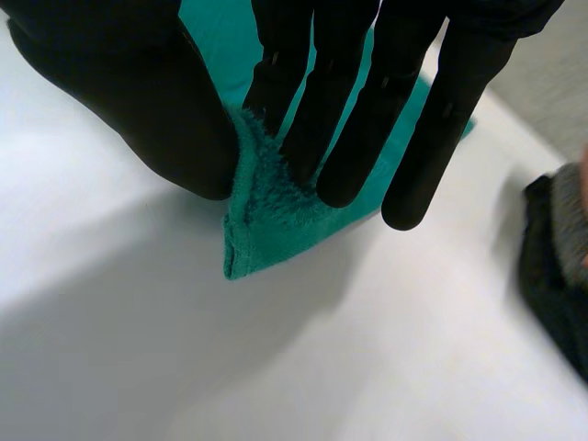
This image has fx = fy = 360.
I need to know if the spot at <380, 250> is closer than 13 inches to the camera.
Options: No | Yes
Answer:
Yes
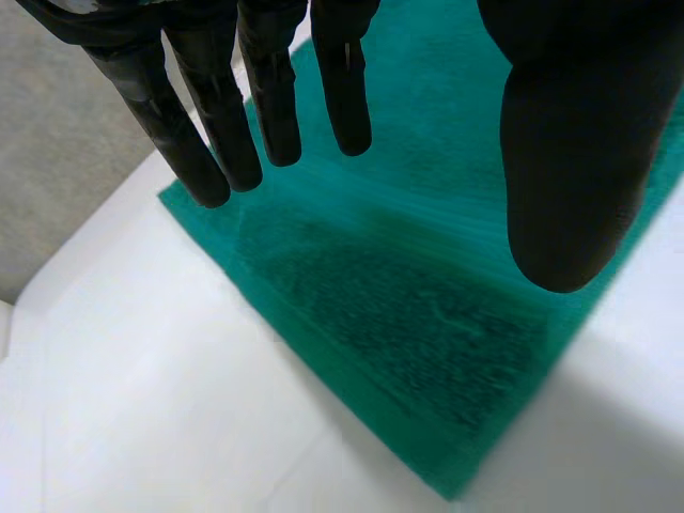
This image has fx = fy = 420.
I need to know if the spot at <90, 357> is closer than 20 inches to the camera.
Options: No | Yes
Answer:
Yes
